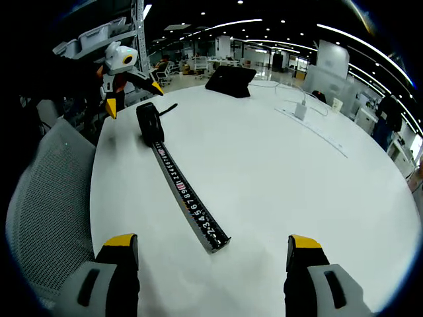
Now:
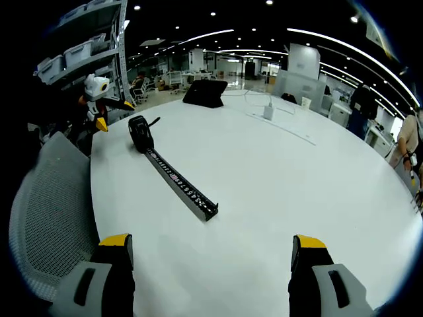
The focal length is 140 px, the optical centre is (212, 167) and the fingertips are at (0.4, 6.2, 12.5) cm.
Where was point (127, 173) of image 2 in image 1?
[132, 169]
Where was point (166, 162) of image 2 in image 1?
[172, 160]
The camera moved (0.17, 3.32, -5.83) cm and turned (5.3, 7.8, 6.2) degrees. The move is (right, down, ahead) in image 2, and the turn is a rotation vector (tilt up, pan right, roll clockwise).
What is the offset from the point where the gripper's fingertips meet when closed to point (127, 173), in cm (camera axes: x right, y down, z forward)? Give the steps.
Match in image 1: (132, 169)
Lens distortion: too large to triangulate
Depth by eye ≈ 27.0 cm
Right of the camera ≈ -19.0 cm
Down from the camera ≈ 1.3 cm
From the fingertips = (right, down, depth) - fingertips = (-19.0, 1.3, 27.0) - (0.4, 6.2, 12.5) = (-19.4, -4.9, 14.5) cm
Would closing now pinch that exact spot? no
